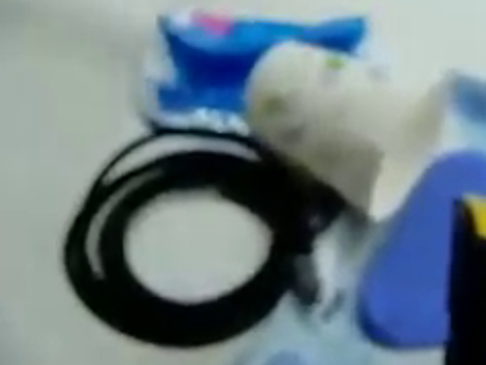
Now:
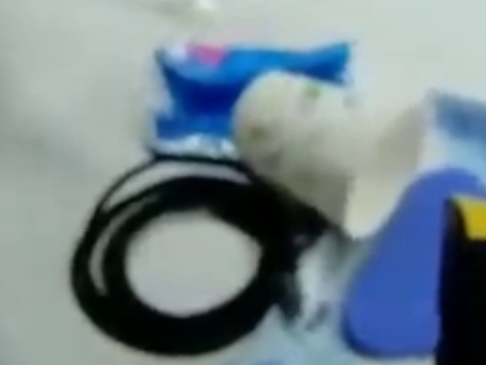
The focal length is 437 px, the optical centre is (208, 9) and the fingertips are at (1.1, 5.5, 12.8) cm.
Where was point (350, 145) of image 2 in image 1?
[377, 120]
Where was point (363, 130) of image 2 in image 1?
[391, 104]
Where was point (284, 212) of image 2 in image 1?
[297, 191]
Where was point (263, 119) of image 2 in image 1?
[280, 91]
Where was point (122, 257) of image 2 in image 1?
[121, 237]
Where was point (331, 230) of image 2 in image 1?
[347, 212]
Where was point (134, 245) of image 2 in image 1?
[134, 224]
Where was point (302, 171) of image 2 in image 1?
[324, 146]
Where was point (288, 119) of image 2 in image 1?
[308, 92]
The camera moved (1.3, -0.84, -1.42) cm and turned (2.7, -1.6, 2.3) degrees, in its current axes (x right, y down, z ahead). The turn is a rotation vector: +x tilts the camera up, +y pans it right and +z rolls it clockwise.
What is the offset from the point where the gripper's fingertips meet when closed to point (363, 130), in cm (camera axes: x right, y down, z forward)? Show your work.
Match in image 1: (391, 104)
Lens distortion: noticeable, but triangulation still works here
Without the rotation = (391, 104) rotated by (-2.7, 1.6, -2.3) degrees = (412, 119)
Parallax in x = 412 - 363 = 49 px
Pixels from centre = 412 - 208 = 204 px
Depth = (focal length * move right - pixels from centre * move ahead) / parallax = (437 * 1.3 - 204 * (-1.42)) / 49 = (568.1 - (-289.68)) / 49 = 857.78 / 49 = 17.5 cm
Right of the camera ~ 6.7 cm
Down from the camera ~ 5.2 cm
From the fingertips = (right, down, depth) - fingertips = (6.7, 5.2, 17.5) - (1.1, 5.5, 12.8) = (5.6, -0.3, 4.7) cm
Is that point where the fingertips would close? no
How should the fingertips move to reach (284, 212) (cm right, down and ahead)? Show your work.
Match in image 1: (297, 191)
Lens distortion: noticeable, but triangulation still works here
Without the rotation = (297, 191) rotated by (-2.7, 1.6, -2.3) degrees = (320, 213)
Parallax in x = 320 - 284 = 36 px
Pixels from centre = 320 - 208 = 112 px
Depth = (focal length * move right - pixels from centre * move ahead) / parallax = (437 * 1.3 - 112 * (-1.42)) / 36 = (568.1 - (-159.04)) / 36 = 727.14 / 36 = 20.2 cm
Right of the camera ~ 3.8 cm
Down from the camera ~ 10.3 cm
From the fingertips = (right, down, depth) - fingertips = (3.8, 10.3, 20.2) - (1.1, 5.5, 12.8) = (2.7, 4.8, 7.4) cm
Is that point where the fingertips would close? no
